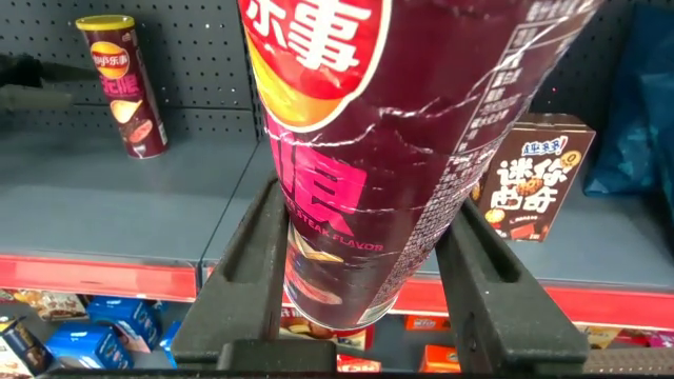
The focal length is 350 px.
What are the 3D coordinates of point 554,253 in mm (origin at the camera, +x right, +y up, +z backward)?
(252, -74, -392)

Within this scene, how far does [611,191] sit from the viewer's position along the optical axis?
0.464 m

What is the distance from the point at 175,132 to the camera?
0.615 metres

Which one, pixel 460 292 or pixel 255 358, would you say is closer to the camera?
pixel 255 358

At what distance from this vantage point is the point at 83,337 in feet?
1.825

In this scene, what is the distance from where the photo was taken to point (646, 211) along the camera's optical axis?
440 millimetres

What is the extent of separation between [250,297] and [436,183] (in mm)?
47

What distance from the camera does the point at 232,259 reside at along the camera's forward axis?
0.280 feet

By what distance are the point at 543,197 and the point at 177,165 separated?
0.506 m

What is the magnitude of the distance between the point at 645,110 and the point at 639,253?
17.5cm

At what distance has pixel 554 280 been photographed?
0.364 m

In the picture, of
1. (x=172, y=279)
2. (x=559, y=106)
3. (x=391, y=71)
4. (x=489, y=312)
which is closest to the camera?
(x=391, y=71)

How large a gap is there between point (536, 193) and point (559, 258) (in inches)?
3.29

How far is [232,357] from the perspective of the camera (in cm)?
6.0

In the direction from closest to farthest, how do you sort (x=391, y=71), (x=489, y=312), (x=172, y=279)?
(x=391, y=71) < (x=489, y=312) < (x=172, y=279)

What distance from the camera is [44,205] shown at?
1.573 feet

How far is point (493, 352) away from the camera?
0.070 metres

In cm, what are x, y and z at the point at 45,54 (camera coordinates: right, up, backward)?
(-47.6, 22.3, -56.3)

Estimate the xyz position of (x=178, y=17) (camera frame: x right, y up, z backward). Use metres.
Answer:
(-0.230, 0.253, -0.503)

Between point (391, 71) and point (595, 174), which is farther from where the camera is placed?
point (595, 174)

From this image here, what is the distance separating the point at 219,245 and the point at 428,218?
0.377m

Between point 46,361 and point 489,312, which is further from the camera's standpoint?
point 46,361

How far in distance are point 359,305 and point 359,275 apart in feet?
0.077
